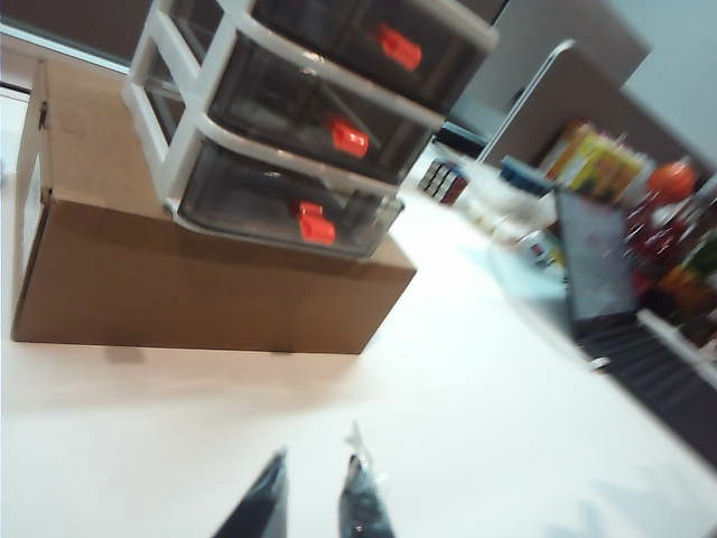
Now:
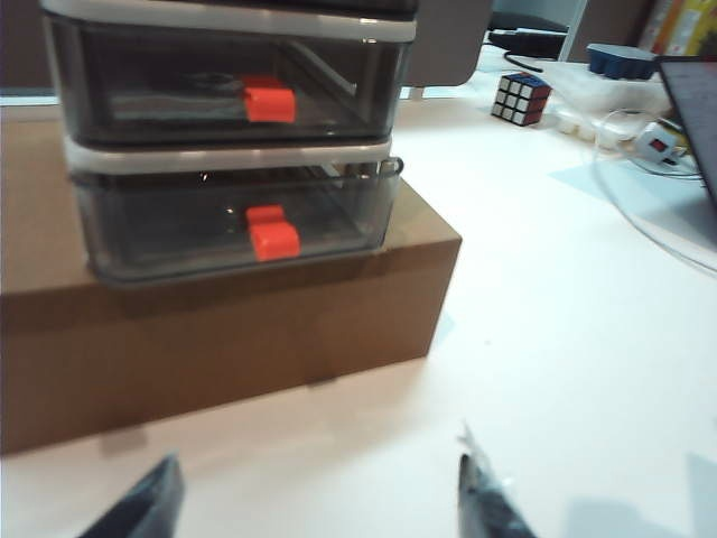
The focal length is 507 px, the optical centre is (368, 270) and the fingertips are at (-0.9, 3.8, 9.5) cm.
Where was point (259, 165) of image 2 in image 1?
[320, 175]
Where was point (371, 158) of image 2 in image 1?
[381, 194]
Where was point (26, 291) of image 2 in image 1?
[122, 210]
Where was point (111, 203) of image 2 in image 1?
[218, 168]
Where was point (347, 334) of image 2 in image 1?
[315, 319]
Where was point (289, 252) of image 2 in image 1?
[325, 241]
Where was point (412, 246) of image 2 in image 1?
[385, 265]
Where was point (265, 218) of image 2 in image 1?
[311, 212]
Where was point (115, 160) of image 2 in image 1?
[237, 141]
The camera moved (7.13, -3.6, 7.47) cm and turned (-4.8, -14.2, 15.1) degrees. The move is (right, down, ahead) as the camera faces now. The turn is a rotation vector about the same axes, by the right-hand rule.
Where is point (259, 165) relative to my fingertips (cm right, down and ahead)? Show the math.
Same point in image 1: (320, 175)
Lens distortion: small
Corrected for the turn = (320, 175) rotated by (4.8, 14.2, -15.1) degrees = (416, 130)
Parallax in x = 416 - 259 = 157 px
Pixels from centre = 416 - 368 = 48 px
Depth = (focal length * move right - pixels from centre * move ahead) / parallax = (507 * 7.13 - 48 * 7.47) / 157 = (3614.91 - 358.56) / 157 = 3256.35 / 157 = 20.7 cm
Right of the camera = (x - centre x) * depth / focal length = (259 - 368) * 20.7 / 507 = -4.5 cm
Down from the camera = (y - centre y) * depth / focal length = (165 - 270) * 20.7 / 507 = -4.3 cm
Offset = (right, down, depth) - fingertips = (-4.5, -4.3, 20.7) - (-0.9, 3.8, 9.5) = (-3.6, -8.1, 11.2) cm
Is that point where the fingertips would close? no
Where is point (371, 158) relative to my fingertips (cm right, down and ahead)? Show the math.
Same point in image 1: (381, 194)
Lens distortion: small
Corrected for the turn = (381, 194) rotated by (4.8, 14.2, -15.1) degrees = (483, 129)
Parallax in x = 483 - 371 = 112 px
Pixels from centre = 483 - 368 = 115 px
Depth = (focal length * move right - pixels from centre * move ahead) / parallax = (507 * 7.13 - 115 * 7.47) / 112 = (3614.91 - 859.05) / 112 = 2755.86 / 112 = 24.6 cm
Right of the camera = (x - centre x) * depth / focal length = (371 - 368) * 24.6 / 507 = 0.1 cm
Down from the camera = (y - centre y) * depth / focal length = (158 - 270) * 24.6 / 507 = -5.4 cm
Offset = (right, down, depth) - fingertips = (0.1, -5.4, 24.6) - (-0.9, 3.8, 9.5) = (1.0, -9.2, 15.1) cm
Is that point where the fingertips would close? no
